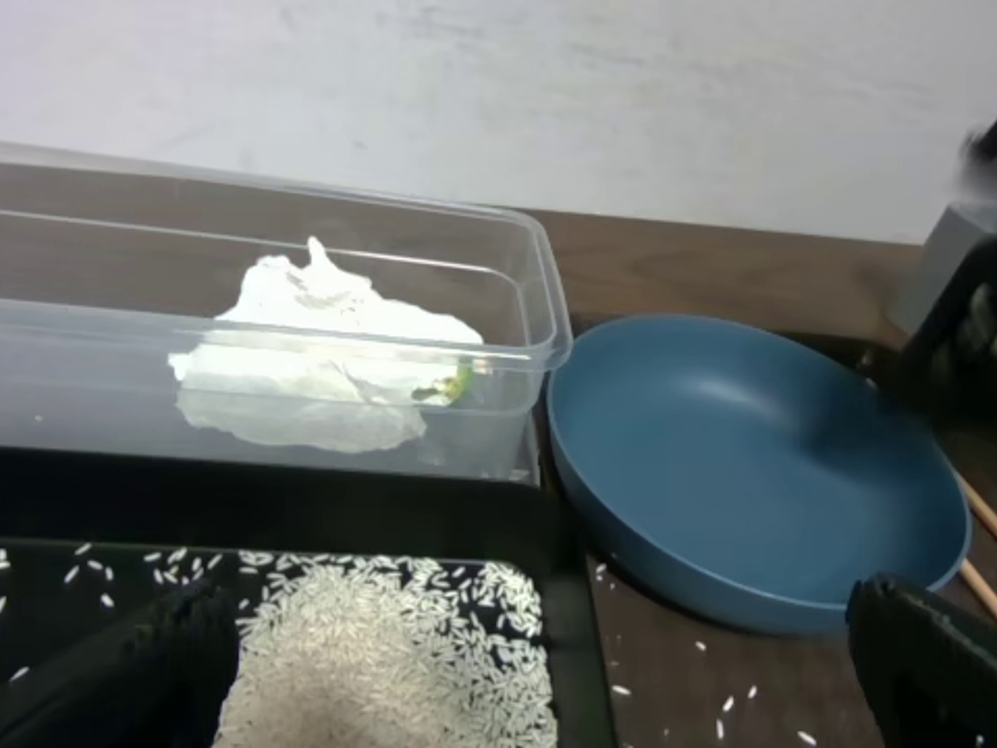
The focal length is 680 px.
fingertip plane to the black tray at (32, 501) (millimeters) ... 133
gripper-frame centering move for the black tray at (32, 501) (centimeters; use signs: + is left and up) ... [+19.0, -8.1]
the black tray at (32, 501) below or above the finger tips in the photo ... above
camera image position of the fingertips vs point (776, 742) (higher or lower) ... higher
